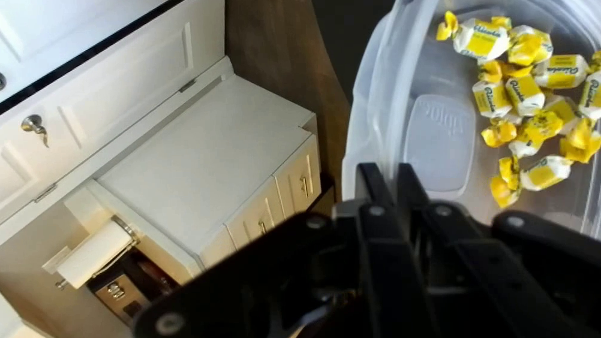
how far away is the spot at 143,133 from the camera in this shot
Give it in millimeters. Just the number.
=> 1644
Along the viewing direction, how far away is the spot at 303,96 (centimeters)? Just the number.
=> 171.5
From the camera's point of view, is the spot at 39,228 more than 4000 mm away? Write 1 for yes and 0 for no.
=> 0
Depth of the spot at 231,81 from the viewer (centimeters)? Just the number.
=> 185.8
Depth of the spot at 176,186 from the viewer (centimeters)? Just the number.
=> 160.1
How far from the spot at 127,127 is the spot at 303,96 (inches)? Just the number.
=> 26.3
